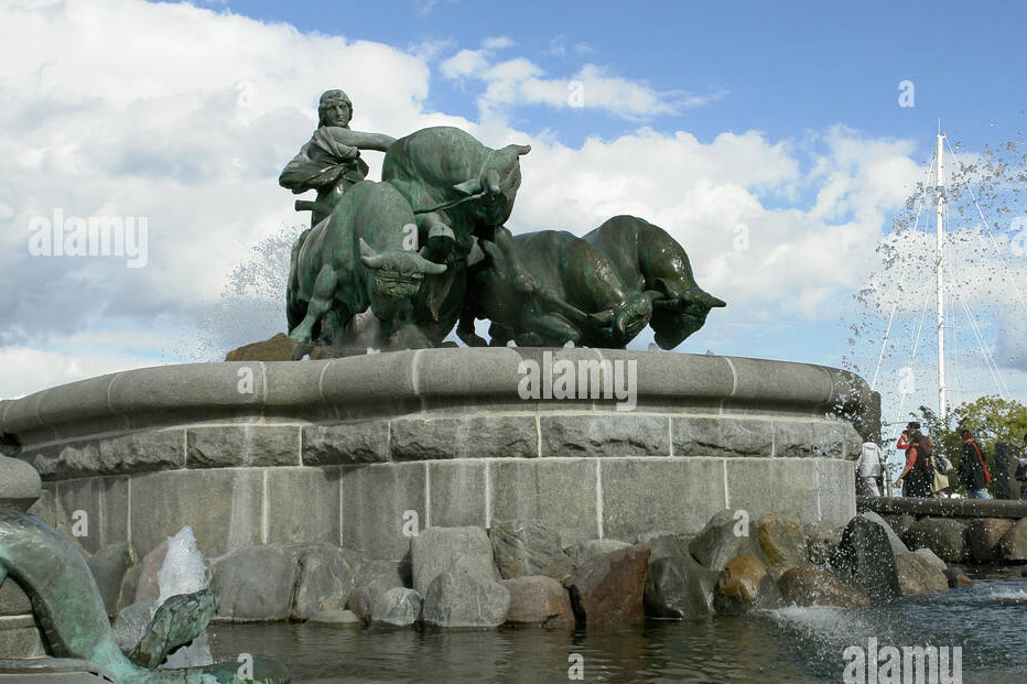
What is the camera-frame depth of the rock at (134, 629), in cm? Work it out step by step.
Opposite edges: (154, 598), (125, 653)
Real size across the line of sight ≈ 34.4 cm
Size in pixels = √((154 − 125)² + (653 − 598)²) = 62 px
Focal length ≈ 1070 px
Depth = focal length × real size / size in pixels = 1070 × 34.4 / 62 = 593.7 cm
